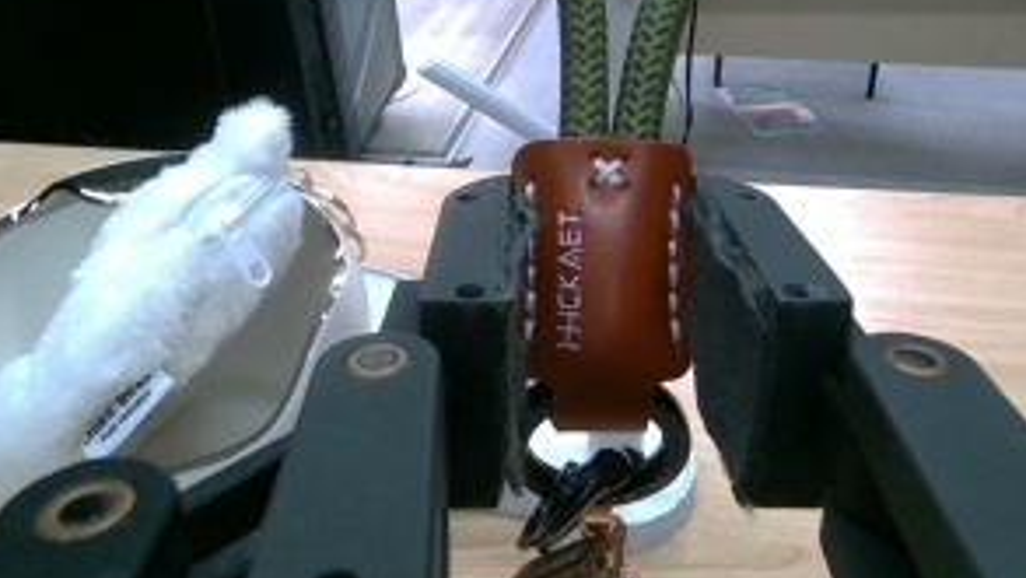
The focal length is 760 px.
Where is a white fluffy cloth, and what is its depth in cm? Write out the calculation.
Location: (201, 236)
Edges: (81, 266), (197, 368)
Apparent size = sqrt((197 - 81)^2 + (368 - 266)^2) = 154 px
True size ≈ 3.7 cm
Distance from the camera = focal length * true size / apparent size = 760 * 3.7 / 154 = 18.3 cm
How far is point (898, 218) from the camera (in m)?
0.43
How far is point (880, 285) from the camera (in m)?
0.38
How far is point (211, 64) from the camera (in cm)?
131.9
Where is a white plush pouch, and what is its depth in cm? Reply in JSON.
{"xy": [141, 306], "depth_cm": 18.1}
